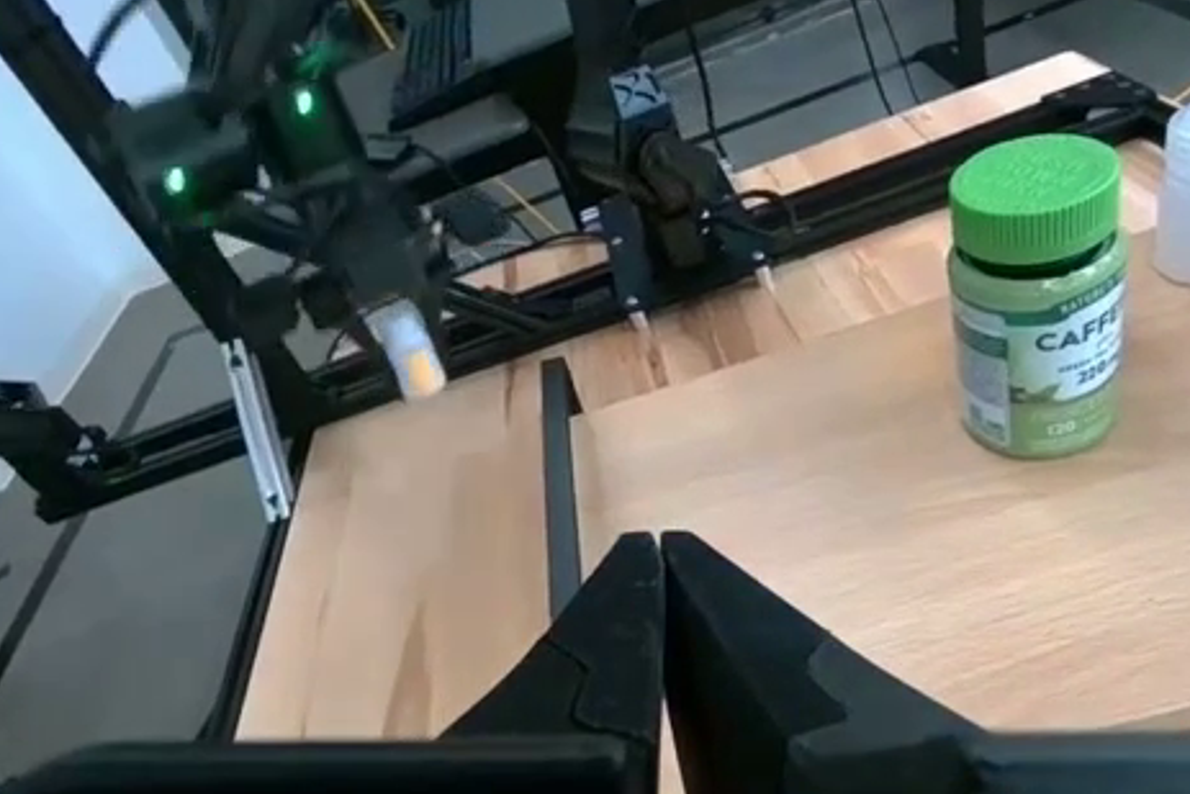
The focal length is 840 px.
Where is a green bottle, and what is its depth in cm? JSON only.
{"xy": [1039, 255], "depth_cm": 23.1}
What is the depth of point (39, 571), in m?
2.272
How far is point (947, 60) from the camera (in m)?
2.579
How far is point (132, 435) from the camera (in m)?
0.808
